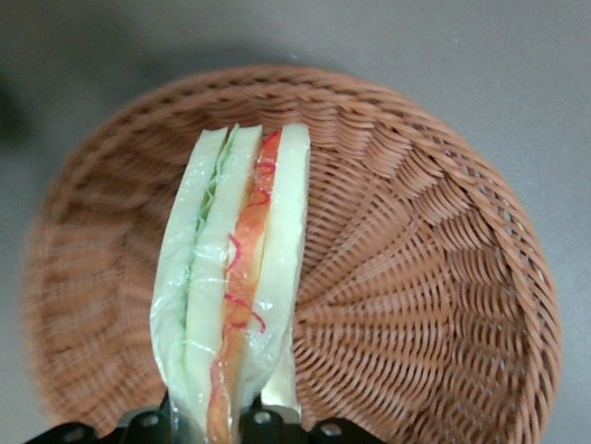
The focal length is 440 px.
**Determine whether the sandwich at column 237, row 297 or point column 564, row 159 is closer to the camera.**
sandwich at column 237, row 297

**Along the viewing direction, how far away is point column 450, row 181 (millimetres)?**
211

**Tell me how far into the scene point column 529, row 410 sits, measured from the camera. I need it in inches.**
8.7

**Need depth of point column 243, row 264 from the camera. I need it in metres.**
0.143

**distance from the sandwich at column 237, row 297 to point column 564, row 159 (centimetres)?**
21.4

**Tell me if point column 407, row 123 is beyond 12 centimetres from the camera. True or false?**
true

